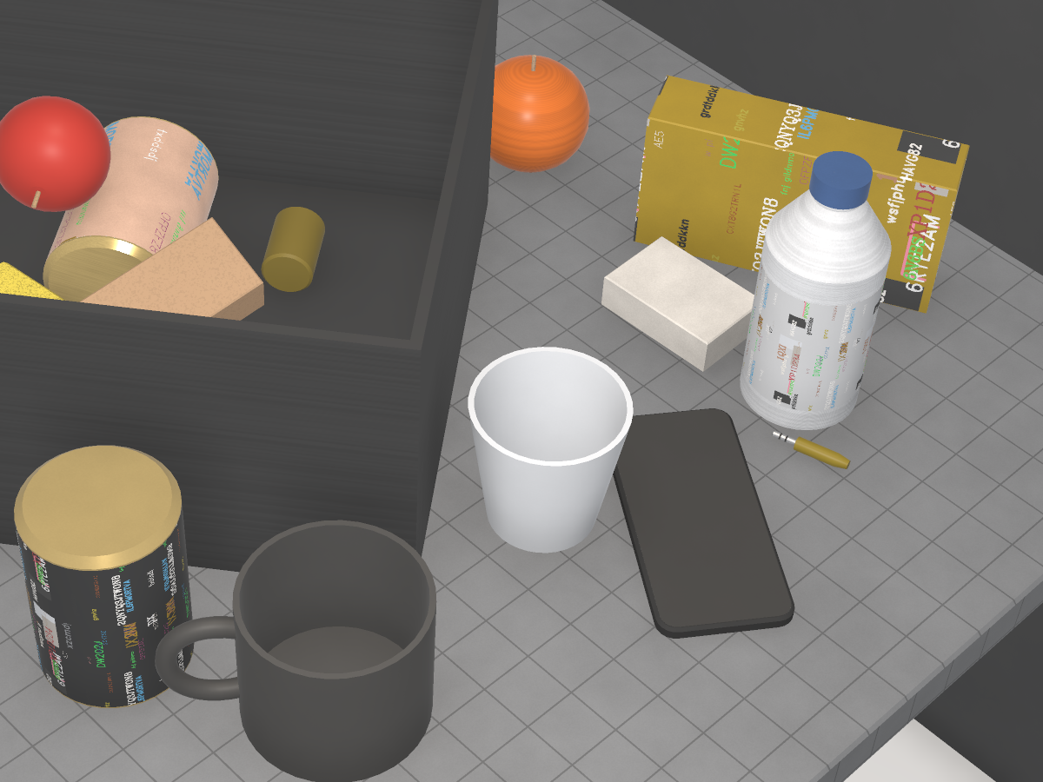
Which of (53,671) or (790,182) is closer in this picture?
(53,671)

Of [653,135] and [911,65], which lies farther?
[911,65]

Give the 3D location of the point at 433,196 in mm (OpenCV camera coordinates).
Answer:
(-52, -115, 1288)

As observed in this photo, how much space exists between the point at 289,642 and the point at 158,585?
0.324 feet

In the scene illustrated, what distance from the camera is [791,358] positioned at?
44.99 inches

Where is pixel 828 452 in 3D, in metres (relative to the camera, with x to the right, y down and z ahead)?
(0.163, 0.033, 1.157)

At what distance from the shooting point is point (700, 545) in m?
1.106

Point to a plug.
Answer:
[814, 450]

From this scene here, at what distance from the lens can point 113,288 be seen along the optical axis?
3.663ft

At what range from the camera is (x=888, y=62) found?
60.40 inches

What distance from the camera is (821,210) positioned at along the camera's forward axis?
109.5cm

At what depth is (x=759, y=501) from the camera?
1130mm

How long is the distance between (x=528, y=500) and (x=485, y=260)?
231 mm

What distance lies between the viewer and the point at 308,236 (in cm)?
122.3

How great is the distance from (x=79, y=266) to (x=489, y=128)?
24.6 cm

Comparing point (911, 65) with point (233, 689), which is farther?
point (911, 65)

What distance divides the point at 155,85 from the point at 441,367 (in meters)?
0.285

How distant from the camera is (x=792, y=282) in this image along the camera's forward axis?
3.640 feet
